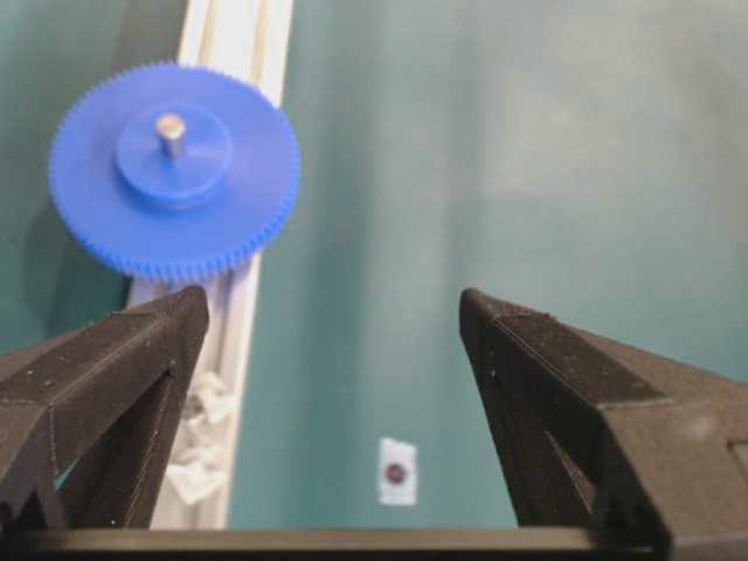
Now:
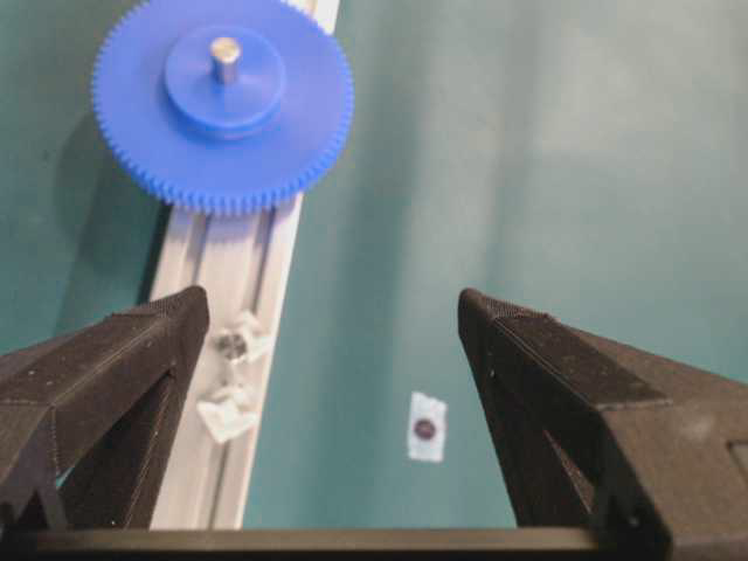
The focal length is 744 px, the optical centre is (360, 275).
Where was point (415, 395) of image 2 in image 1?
[384, 441]
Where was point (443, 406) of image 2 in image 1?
[413, 449]
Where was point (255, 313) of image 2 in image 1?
[218, 373]
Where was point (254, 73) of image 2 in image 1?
[201, 145]
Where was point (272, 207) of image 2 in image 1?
[229, 270]
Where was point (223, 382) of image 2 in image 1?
[189, 444]
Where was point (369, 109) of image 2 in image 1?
[321, 169]
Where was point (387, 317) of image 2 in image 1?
[351, 367]
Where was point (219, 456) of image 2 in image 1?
[189, 516]
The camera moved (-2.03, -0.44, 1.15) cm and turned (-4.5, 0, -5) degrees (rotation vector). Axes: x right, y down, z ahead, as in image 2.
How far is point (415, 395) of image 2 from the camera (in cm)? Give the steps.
Same point in image 1: (384, 441)
Lens distortion: small
With the camera's turn undone = (384, 441) rotated by (4.5, 0, 5) degrees = (372, 382)
Disparity in x = 372 - 415 = -43 px
Pixels from centre = 372 - 360 = 12 px
Depth = (focal length × move right - pixels from centre × move ahead) / disparity = (744 × (-2.03) - 12 × 1.15) / (-43) = (-1510.32 - 13.8) / (-43) = -1524.12 / (-43) = 35.4 cm
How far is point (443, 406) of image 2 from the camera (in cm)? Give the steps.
Same point in image 1: (413, 449)
Lens distortion: small
With the camera's turn undone = (413, 449) rotated by (4.5, 0, 5) degrees = (400, 392)
Disparity in x = 400 - 443 = -43 px
Pixels from centre = 400 - 360 = 40 px
Depth = (focal length × move right - pixels from centre × move ahead) / disparity = (744 × (-2.03) - 40 × 1.15) / (-43) = (-1510.32 - 46) / (-43) = -1556.32 / (-43) = 36.2 cm
